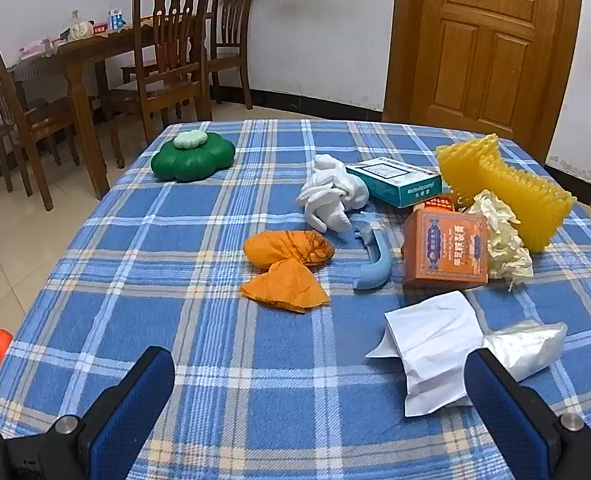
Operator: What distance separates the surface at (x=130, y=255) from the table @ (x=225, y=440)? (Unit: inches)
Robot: 6.9
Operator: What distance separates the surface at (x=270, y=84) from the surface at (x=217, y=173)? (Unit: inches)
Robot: 84.4
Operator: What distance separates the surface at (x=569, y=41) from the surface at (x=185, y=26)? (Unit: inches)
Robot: 70.7
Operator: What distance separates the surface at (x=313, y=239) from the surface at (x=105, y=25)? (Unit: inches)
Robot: 73.8
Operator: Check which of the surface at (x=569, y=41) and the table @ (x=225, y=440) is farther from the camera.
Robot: surface at (x=569, y=41)
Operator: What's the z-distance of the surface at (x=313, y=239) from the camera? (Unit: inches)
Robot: 9.5
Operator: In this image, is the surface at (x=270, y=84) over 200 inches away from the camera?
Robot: no
